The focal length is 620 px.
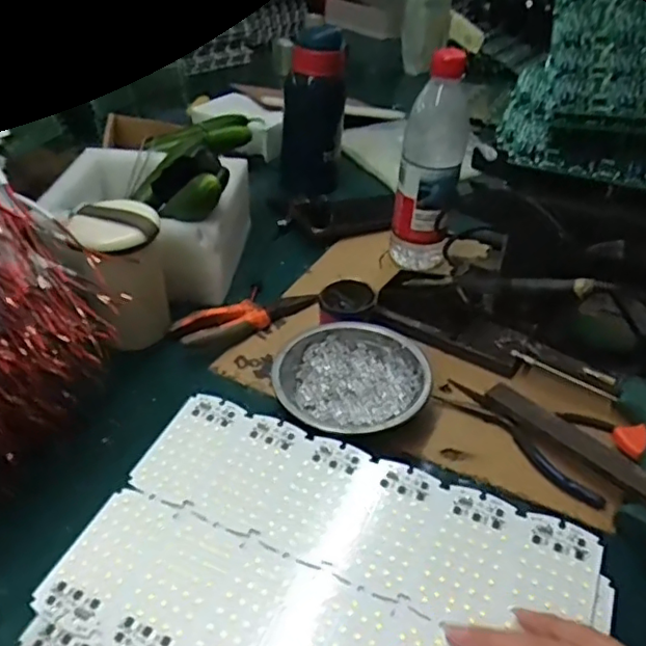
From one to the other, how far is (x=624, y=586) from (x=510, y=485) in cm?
9.9

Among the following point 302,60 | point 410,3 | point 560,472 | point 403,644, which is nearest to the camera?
point 403,644

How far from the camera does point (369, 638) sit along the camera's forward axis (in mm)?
349

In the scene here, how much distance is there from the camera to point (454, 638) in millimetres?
331

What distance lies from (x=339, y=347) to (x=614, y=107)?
0.292 metres

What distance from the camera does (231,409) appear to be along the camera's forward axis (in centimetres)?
46.8

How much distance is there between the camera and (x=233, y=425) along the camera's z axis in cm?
45.6

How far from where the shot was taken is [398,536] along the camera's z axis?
39.1 cm

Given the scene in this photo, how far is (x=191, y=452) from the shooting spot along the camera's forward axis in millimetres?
440

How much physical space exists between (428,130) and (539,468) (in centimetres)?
33.1

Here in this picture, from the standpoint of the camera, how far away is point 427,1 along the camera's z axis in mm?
1226

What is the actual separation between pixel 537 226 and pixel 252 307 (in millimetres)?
273

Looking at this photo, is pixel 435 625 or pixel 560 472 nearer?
pixel 435 625

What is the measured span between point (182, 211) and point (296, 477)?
295 millimetres

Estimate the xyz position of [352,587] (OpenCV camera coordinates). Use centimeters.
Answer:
(1.7, 15.6, 36.9)

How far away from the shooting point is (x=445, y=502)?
408 millimetres

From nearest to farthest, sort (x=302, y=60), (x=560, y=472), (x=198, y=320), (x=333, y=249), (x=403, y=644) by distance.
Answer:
(x=403, y=644)
(x=560, y=472)
(x=198, y=320)
(x=333, y=249)
(x=302, y=60)

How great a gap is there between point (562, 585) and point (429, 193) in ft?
1.258

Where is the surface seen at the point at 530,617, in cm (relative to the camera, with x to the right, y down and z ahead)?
(11.4, 16.2, 34.3)

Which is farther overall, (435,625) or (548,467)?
(548,467)

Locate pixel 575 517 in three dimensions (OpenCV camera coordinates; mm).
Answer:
(185, 143, 458)

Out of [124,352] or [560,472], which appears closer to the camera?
[560,472]

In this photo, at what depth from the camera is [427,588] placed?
36.8cm
